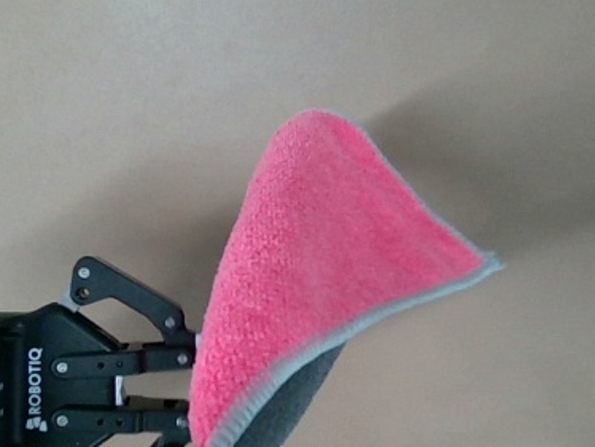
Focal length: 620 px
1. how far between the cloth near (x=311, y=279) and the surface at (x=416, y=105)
0.364 meters
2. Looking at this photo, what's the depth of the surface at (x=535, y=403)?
0.592 meters
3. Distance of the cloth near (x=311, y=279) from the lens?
0.195 meters
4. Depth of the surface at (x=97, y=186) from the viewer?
0.587 meters
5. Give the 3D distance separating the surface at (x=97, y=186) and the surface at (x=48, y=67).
0.116 meters
